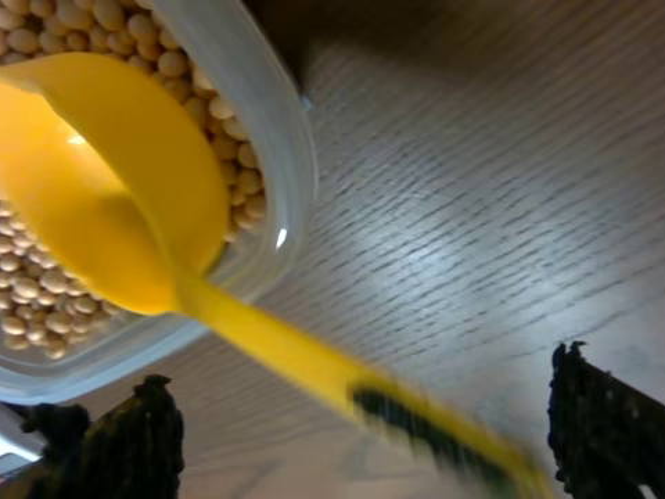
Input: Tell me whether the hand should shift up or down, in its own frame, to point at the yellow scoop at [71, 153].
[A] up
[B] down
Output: A
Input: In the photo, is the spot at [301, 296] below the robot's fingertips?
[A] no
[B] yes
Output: A
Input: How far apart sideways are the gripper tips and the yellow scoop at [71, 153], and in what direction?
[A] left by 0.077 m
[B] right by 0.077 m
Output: A
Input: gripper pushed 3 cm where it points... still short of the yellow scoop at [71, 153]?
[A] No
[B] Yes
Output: B
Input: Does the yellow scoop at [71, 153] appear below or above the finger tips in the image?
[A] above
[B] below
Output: A
